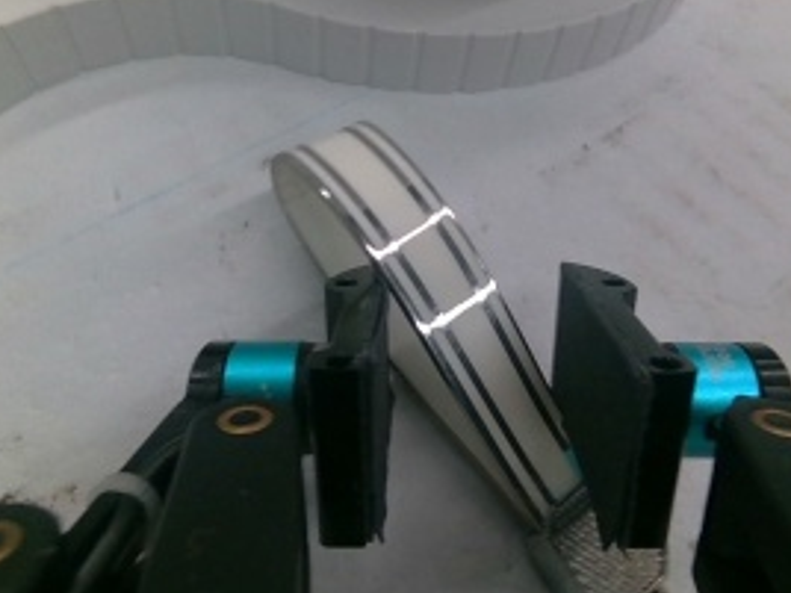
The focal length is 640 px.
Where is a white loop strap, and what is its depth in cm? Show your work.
Pixel: (370, 216)
Endpoints: (314, 146), (576, 488)
Apparent span = √((576 − 314)² + (488 − 146)²) = 431 px
Actual span ≈ 6.6 cm
Depth = focal length × actual span / apparent span = 640 × 6.6 / 431 = 9.8 cm
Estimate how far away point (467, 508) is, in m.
0.104
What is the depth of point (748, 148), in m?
0.145
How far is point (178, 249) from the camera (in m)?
0.118
